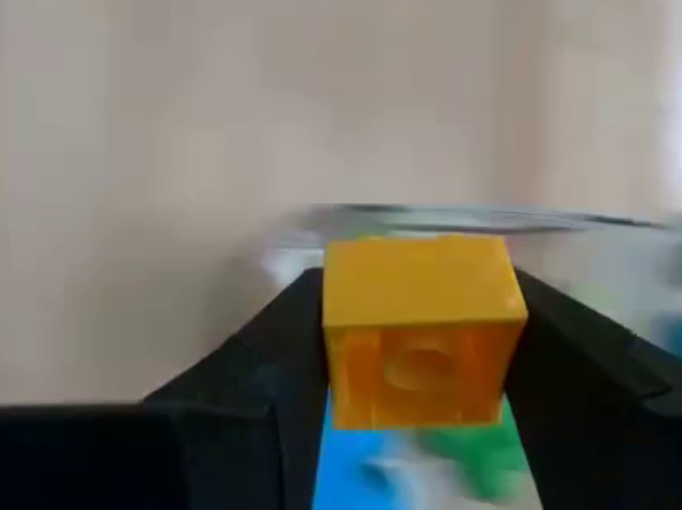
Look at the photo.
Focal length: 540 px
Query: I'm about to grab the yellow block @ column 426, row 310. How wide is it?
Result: Maybe 0.031 meters.
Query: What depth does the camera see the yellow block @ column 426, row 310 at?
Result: It's roughly 0.085 meters from the lens.
